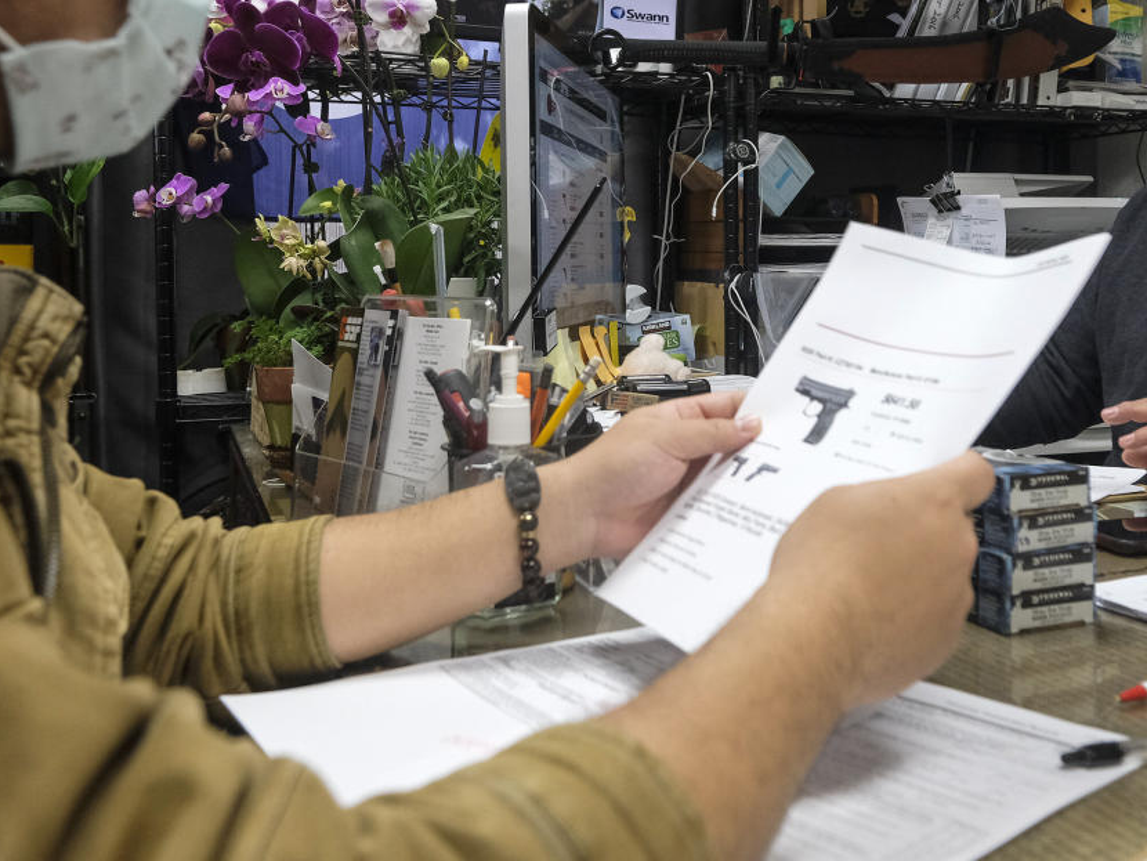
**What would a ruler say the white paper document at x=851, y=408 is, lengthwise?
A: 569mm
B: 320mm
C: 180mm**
B

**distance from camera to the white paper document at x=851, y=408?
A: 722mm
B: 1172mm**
A

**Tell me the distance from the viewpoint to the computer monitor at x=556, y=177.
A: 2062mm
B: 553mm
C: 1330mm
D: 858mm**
C

